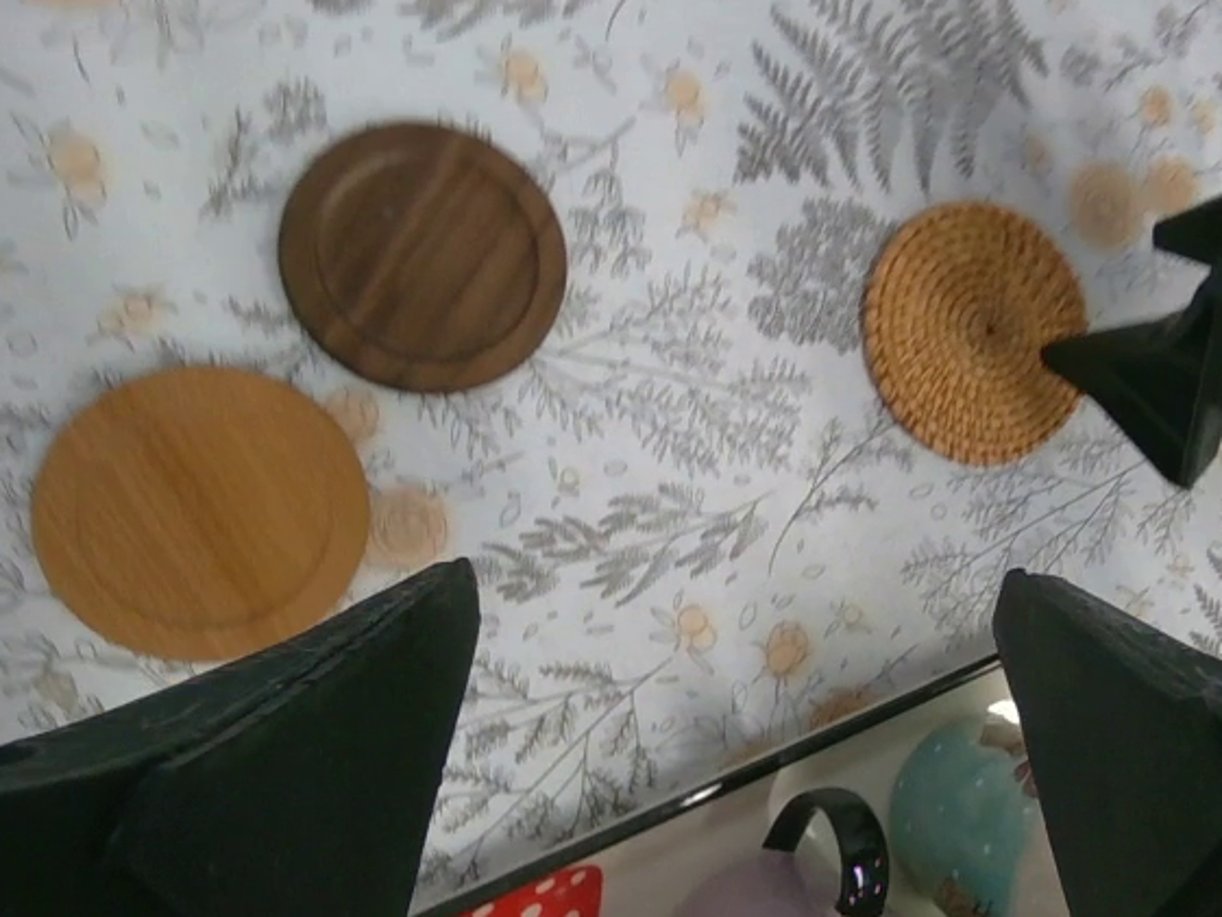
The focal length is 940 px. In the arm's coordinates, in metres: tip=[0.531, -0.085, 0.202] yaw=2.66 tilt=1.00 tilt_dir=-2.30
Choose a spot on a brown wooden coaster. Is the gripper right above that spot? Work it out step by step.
Brown wooden coaster: pixel (425, 255)
Going straight down, the gripper lands at: (556, 571)
Gap right in the picture ≈ -0.046 m
Gap up in the picture ≈ 0.103 m
Picture right, in the arm's axes = (cos(yaw), sin(yaw)) = (cos(2.66), sin(2.66)) = (-0.886, 0.463)
Picture up, in the arm's axes = (-sin(yaw), cos(yaw)) = (-0.463, -0.886)
Move = gap right × picture right + gap up × picture up = -0.046 × (-0.886, 0.463) + 0.103 × (-0.463, -0.886) = (-0.007, -0.113) m
Goal = tip + move = (0.531, -0.085) + (-0.007, -0.113) = (0.524, -0.198) m
Length of the move = √((-0.007)² + (-0.113)²) = 0.113 m
Lined up (within 0.02 m)? 0.113 ≥ 0.02, so no
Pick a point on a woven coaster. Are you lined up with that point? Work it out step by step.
Woven coaster: pixel (976, 292)
Going straight down, the gripper lands at: (556, 571)
Gap right in the picture ≈ 0.166 m
Gap up in the picture ≈ 0.113 m
Picture right, in the arm's axes = (cos(yaw), sin(yaw)) = (cos(2.66), sin(2.66)) = (-0.886, 0.463)
Picture up, in the arm's axes = (-sin(yaw), cos(yaw)) = (-0.463, -0.886)
Move = gap right × picture right + gap up × picture up = 0.166 × (-0.886, 0.463) + 0.113 × (-0.463, -0.886) = (-0.199, -0.023) m
Goal = tip + move = (0.531, -0.085) + (-0.199, -0.023) = (0.332, -0.108) m
Length of the move = √((-0.199)² + (-0.023)²) = 0.200 m
Lined up (within 0.02 m)? 0.200 ≥ 0.02, so no
